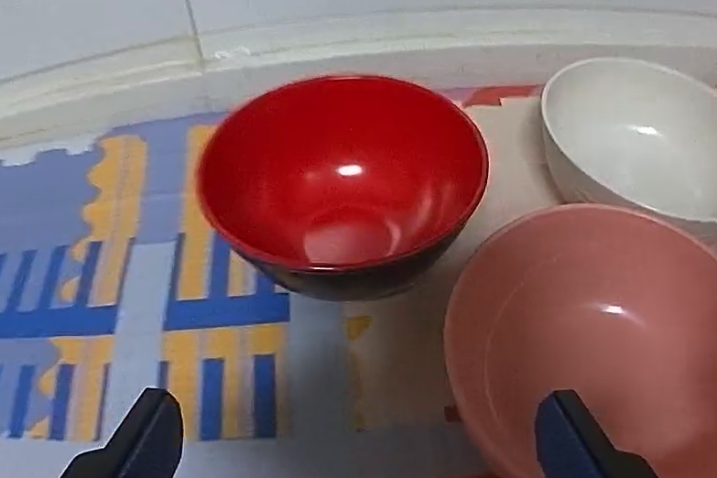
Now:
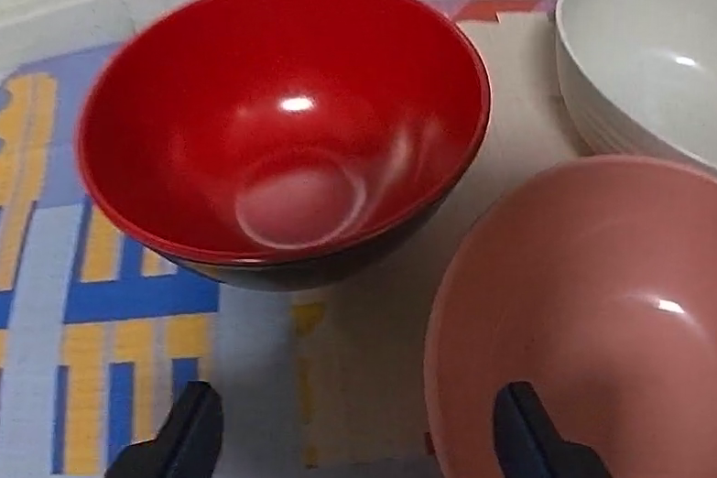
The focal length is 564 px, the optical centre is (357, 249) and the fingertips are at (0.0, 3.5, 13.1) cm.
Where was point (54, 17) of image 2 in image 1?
[142, 90]
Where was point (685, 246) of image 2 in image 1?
[633, 270]
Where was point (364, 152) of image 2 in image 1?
[399, 204]
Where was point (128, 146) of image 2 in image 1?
[229, 193]
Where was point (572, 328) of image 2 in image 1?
[550, 330]
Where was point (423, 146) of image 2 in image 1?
[442, 199]
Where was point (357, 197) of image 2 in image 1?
[393, 234]
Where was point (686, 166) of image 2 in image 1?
[629, 210]
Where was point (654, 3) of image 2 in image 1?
[623, 87]
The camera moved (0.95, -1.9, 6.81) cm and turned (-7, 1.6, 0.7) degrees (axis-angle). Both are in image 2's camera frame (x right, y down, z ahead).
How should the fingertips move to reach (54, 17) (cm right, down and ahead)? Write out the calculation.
In image 1: (142, 90)
Lens distortion: too large to triangulate
Estimated depth ≈ 23.7 cm
Right of the camera ≈ -15.3 cm
Down from the camera ≈ -11.7 cm
Offset = (right, down, depth) - fingertips = (-15.3, -11.7, 23.7) - (0.0, 3.5, 13.1) = (-15.3, -15.2, 10.6) cm
Would closing now pinch that exact spot? no
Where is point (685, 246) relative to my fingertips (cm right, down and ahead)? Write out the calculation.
In image 1: (633, 270)
Lens distortion: too large to triangulate
Estimated depth ≈ 15.1 cm
Right of the camera ≈ 10.0 cm
Down from the camera ≈ -0.1 cm
Offset = (right, down, depth) - fingertips = (10.0, -0.1, 15.1) - (0.0, 3.5, 13.1) = (10.0, -3.6, 2.0) cm
Would closing now pinch that exact spot? no
